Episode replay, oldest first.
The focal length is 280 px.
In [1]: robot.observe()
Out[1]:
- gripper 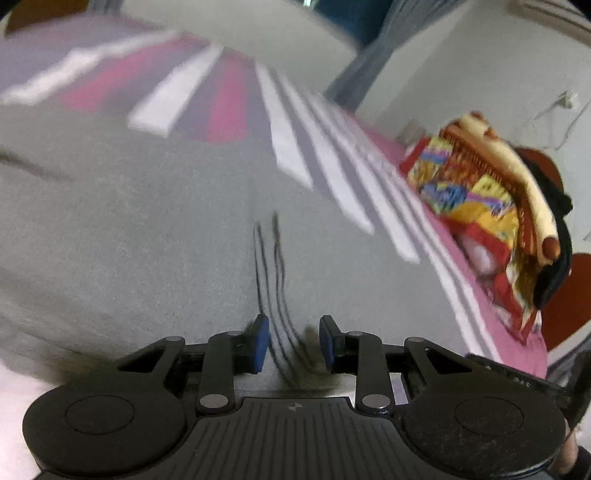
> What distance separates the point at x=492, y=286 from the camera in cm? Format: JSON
{"answer_cm": 63.3}
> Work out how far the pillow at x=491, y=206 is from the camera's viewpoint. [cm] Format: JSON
{"answer_cm": 64.1}
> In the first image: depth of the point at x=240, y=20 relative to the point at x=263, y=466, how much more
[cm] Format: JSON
{"answer_cm": 122.4}
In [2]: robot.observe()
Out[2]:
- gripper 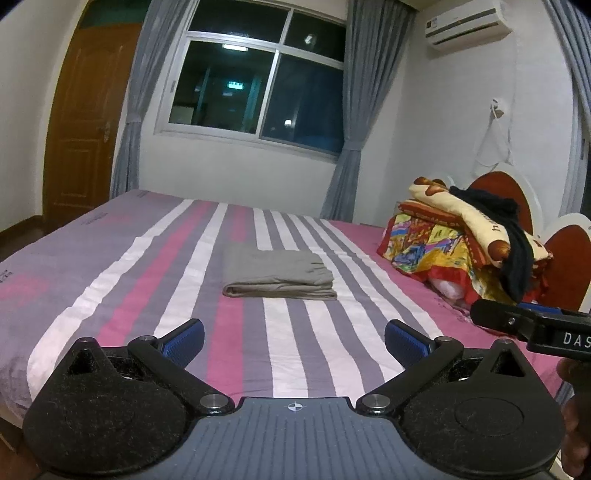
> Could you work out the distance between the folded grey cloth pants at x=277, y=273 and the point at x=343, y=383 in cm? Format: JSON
{"answer_cm": 35.1}
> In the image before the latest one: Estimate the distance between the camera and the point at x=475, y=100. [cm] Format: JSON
{"answer_cm": 125.5}
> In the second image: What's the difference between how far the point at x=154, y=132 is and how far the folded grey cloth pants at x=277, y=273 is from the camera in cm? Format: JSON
{"answer_cm": 119.5}
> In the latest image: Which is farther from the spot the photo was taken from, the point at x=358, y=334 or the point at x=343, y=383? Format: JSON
{"answer": "point at x=358, y=334"}
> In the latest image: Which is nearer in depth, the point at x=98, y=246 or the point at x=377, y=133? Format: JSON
{"answer": "point at x=98, y=246"}
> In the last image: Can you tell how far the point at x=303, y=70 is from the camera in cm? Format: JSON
{"answer_cm": 203.8}
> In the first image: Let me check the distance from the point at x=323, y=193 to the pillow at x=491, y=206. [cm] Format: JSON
{"answer_cm": 60.1}
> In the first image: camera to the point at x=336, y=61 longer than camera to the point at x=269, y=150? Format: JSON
{"answer": true}
